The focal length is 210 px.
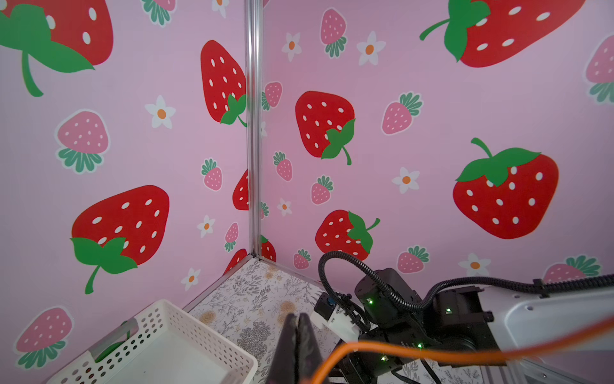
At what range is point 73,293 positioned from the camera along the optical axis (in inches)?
15.42

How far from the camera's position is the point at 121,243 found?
444 millimetres

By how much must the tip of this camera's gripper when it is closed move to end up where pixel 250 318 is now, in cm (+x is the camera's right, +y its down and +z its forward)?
(-12.8, 24.8, 48.9)

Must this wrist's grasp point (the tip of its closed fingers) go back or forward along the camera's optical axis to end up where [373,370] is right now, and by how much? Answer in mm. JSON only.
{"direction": "forward", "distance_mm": 230}

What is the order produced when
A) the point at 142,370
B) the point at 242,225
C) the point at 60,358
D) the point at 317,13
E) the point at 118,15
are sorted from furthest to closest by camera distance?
the point at 242,225, the point at 317,13, the point at 142,370, the point at 60,358, the point at 118,15

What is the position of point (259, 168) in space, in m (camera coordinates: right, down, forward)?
(-0.136, -0.106, 0.747)

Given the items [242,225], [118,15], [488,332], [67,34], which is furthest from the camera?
[242,225]

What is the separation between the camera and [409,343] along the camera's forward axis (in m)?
0.290

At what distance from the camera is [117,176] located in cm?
41.5

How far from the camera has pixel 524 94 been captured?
398 mm

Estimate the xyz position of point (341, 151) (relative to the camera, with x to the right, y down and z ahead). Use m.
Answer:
(0.120, -0.128, 0.595)

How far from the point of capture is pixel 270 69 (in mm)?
622

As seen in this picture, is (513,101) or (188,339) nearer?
(513,101)

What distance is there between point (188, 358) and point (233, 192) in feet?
1.390

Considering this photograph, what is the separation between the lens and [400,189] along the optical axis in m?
0.552

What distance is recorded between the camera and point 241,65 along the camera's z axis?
2.009 feet

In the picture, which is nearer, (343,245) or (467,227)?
(467,227)

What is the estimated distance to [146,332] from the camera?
1.624 ft

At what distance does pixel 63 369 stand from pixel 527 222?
0.941 metres

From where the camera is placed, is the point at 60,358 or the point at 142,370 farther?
the point at 142,370

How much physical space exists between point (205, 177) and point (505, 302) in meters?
0.631

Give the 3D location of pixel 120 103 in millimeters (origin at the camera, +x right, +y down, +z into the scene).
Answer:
(-325, -169, 392)

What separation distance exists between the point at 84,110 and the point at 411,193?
26.68 inches

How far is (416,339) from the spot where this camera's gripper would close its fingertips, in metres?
0.276

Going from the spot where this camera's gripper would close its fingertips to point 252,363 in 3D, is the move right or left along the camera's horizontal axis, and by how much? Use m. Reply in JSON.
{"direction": "left", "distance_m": 0.087}

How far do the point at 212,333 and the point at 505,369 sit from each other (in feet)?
2.242

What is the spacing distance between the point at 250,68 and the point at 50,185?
20.20 inches
